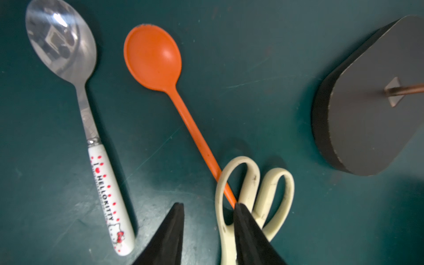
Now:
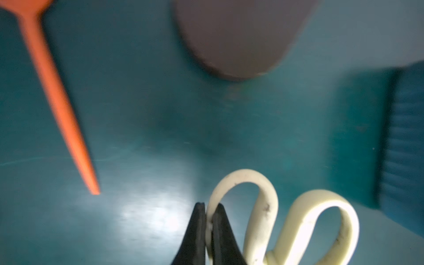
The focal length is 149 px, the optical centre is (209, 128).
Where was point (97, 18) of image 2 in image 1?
[264, 101]
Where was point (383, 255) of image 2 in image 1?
out of view
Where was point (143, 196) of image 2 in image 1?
hidden
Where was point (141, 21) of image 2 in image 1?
[290, 109]
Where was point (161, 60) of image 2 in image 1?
[294, 141]
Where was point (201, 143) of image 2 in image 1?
[303, 216]
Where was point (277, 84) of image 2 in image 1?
[367, 180]
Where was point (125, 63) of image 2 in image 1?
[271, 137]
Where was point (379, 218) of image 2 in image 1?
out of view
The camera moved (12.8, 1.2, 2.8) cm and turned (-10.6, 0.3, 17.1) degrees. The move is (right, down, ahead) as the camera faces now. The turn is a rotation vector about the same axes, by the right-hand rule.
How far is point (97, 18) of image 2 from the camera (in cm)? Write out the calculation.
In image 1: (264, 101)
Lens distortion: small, but non-square pixels can throw off triangulation
Estimated depth: about 11.5 cm
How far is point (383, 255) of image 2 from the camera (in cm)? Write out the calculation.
In image 1: out of view, so can't triangulate
Estimated depth: about 24.8 cm
